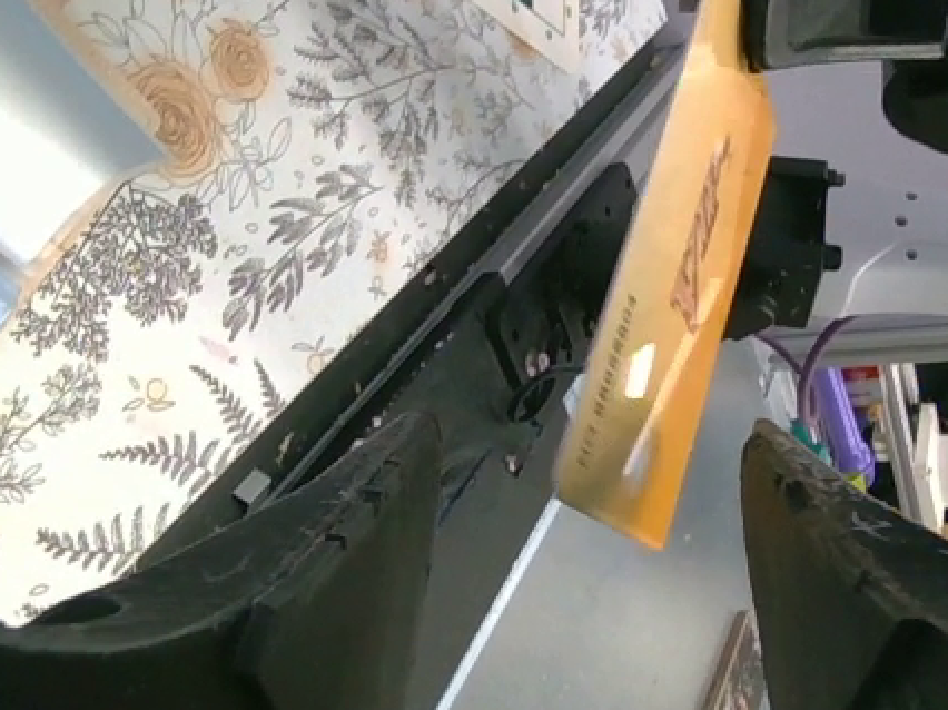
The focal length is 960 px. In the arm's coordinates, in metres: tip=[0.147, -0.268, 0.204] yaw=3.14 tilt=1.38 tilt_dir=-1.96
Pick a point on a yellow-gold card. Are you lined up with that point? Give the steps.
Yellow-gold card: pixel (624, 457)
Where the gripper would land if it went straight down: (584, 433)
Error right in the image ≈ 0.005 m
Error up in the image ≈ -0.003 m
Image right, in the arm's axes = (cos(yaw), sin(yaw)) = (cos(3.14), sin(3.14)) = (-1.000, 0.002)
Image up, in the arm's axes = (-sin(yaw), cos(yaw)) = (-0.002, -1.000)
Move = error right · image right + error up · image up = 0.005 · (-1.000, 0.002) + (-0.003) · (-0.002, -1.000) = (-0.005, 0.003) m
Goal = tip + move = (0.147, -0.268) + (-0.005, 0.003) = (0.142, -0.265) m
Distance to move = √((-0.005)² + 0.003²) = 0.006 m
Lined up (within 0.02 m)? 0.006 < 0.02, so yes
